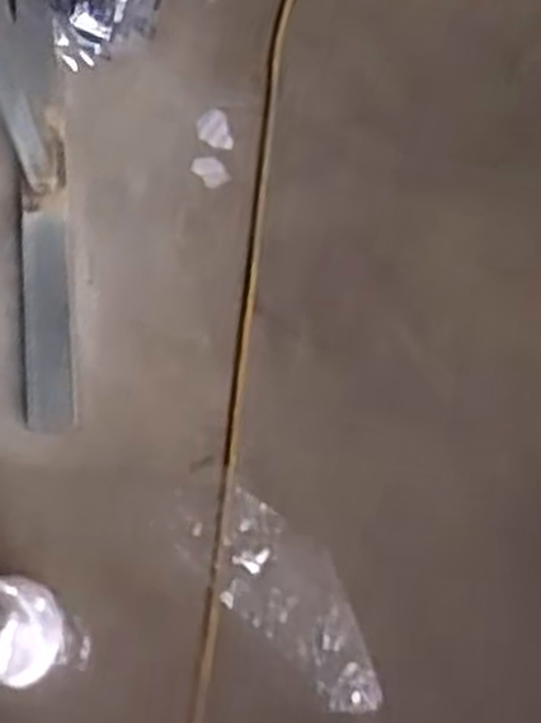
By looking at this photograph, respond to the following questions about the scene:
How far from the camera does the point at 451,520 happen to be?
1.05 metres

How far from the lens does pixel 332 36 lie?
3.813 feet

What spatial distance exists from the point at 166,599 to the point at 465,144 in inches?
23.07

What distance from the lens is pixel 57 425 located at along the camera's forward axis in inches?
40.18

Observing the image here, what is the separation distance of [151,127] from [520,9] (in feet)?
1.54

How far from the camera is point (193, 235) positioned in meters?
1.09

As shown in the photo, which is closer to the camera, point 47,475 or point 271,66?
point 47,475

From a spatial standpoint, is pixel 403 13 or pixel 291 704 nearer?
pixel 291 704

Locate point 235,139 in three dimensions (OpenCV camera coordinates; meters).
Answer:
(-0.040, -0.255, 1.119)

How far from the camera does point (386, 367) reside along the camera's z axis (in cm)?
104.3

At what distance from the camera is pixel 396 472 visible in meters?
1.04

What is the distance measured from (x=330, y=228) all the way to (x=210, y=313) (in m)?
0.17

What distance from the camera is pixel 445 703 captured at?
1031 millimetres

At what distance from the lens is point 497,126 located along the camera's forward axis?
1.12 meters

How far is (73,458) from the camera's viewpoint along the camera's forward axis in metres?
1.02

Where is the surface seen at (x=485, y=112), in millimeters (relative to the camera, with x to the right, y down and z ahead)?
(250, -290, 1136)

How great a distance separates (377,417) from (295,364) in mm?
101

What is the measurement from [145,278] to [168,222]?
0.07 m

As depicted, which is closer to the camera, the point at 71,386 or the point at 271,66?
the point at 71,386

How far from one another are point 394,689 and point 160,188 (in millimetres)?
568

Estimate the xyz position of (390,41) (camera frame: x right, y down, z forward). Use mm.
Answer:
(145, -386, 1168)
